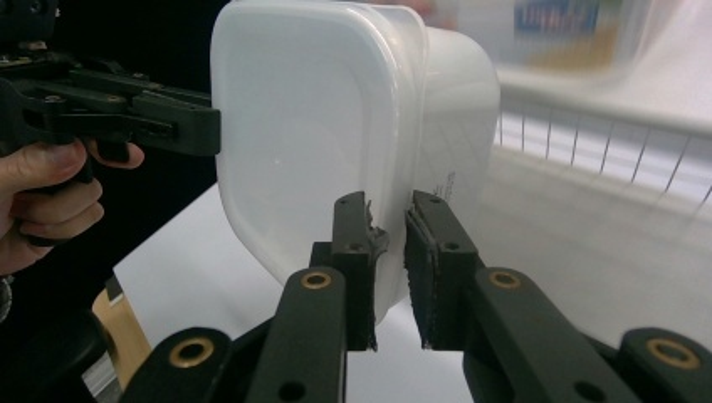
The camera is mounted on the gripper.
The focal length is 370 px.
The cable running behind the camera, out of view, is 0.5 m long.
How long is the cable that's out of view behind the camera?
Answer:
0.5 m
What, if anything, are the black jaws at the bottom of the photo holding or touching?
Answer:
They are at the edge of a white plastic container.
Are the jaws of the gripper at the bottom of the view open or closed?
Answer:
slightly open
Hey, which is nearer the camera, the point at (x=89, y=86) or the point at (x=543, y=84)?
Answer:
the point at (x=543, y=84)
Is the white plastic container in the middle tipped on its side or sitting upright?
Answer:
tipped on its side
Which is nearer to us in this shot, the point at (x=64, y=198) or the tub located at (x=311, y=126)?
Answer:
the tub located at (x=311, y=126)
